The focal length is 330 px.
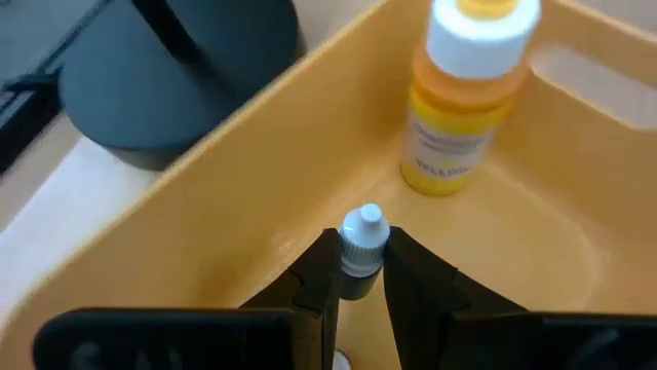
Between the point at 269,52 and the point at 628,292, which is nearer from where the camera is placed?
the point at 628,292

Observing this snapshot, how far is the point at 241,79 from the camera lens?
183 mm

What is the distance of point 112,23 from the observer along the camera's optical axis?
21.5 centimetres

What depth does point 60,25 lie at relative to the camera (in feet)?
0.785

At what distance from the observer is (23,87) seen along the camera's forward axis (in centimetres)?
21.2

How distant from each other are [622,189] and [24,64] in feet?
1.140

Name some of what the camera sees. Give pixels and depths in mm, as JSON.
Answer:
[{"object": "whitish cap", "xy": [363, 238], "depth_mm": 96}, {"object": "white cap", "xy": [472, 46], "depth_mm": 86}]

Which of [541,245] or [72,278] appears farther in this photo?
[541,245]

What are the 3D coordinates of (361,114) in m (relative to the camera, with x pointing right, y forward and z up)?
(0.013, 0.144, 0.032)

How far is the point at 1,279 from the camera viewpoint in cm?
18.0

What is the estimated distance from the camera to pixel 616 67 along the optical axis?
0.347 feet

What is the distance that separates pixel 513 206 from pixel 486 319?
130 mm

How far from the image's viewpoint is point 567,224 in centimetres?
15.1

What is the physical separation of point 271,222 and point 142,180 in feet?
0.330

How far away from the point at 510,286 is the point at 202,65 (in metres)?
0.195

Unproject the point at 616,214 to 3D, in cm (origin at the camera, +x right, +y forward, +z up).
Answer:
(11.6, 13.4, -1.1)

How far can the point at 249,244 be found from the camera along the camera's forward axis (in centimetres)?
14.1

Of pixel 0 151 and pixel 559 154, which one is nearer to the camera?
pixel 559 154
